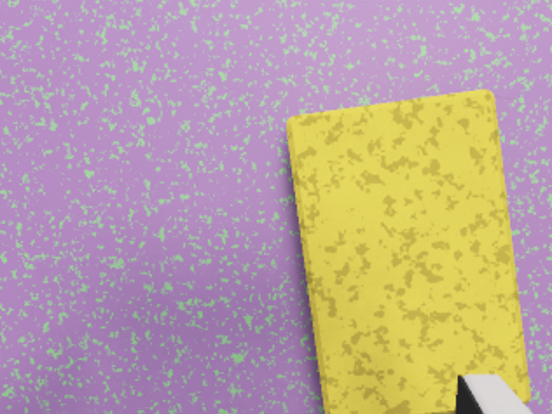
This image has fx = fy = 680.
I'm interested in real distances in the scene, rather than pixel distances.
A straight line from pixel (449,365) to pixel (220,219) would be 9.5 cm long.
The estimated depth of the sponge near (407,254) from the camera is 22.2 cm.
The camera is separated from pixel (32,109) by 25.2 cm.
